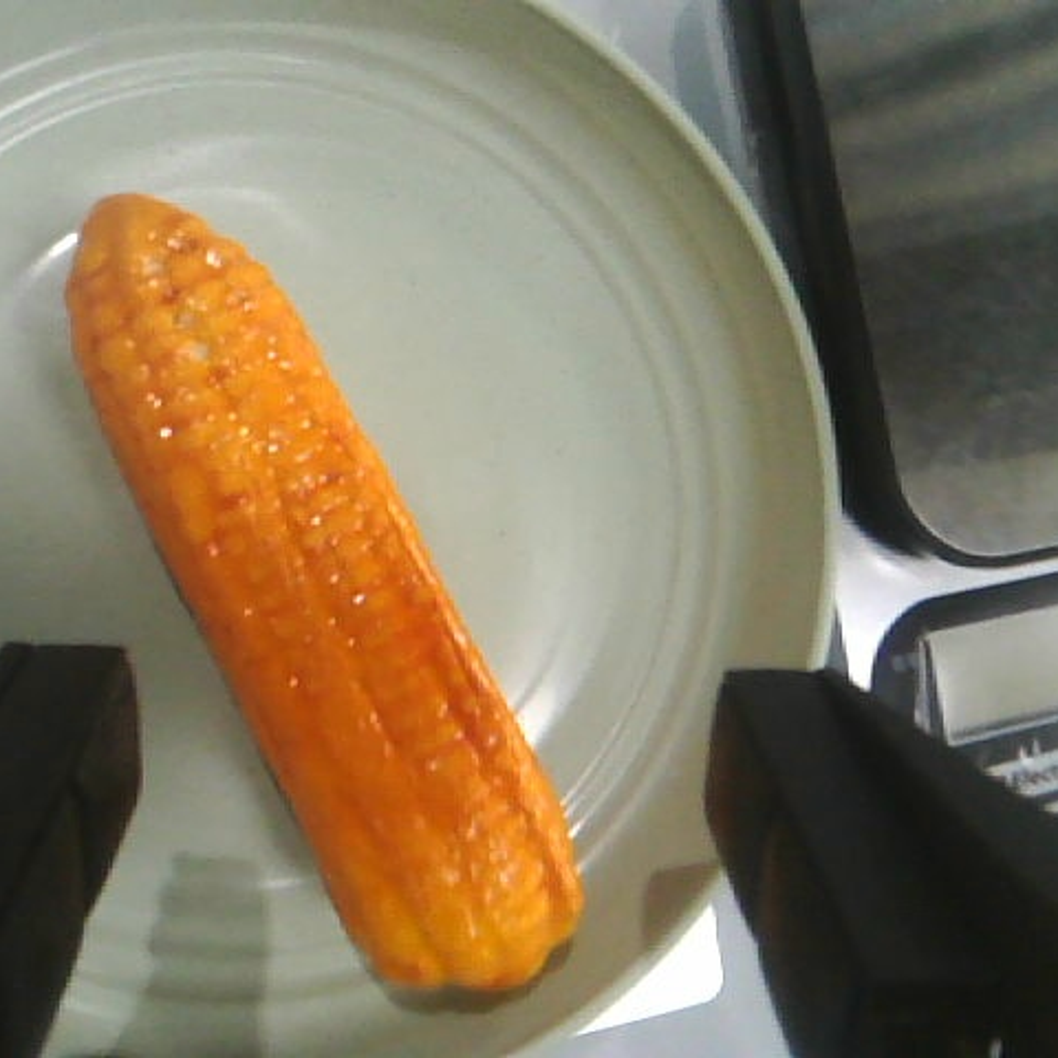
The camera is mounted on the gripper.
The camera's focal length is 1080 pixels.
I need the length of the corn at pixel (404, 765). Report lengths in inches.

Approx. 5.3 inches.

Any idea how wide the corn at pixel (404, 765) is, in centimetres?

Approx. 3.6 centimetres.

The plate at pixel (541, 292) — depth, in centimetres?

Approx. 21.4 centimetres.

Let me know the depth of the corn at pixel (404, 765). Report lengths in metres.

Approx. 0.160 metres.

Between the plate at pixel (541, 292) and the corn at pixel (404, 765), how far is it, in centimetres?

Approx. 9.9 centimetres.

